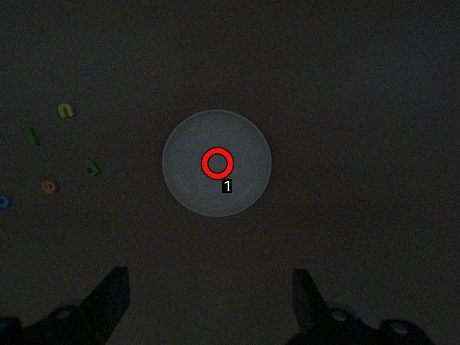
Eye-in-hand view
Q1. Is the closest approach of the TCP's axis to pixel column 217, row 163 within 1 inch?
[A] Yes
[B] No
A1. B

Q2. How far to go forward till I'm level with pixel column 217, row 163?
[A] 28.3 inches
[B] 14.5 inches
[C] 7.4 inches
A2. B

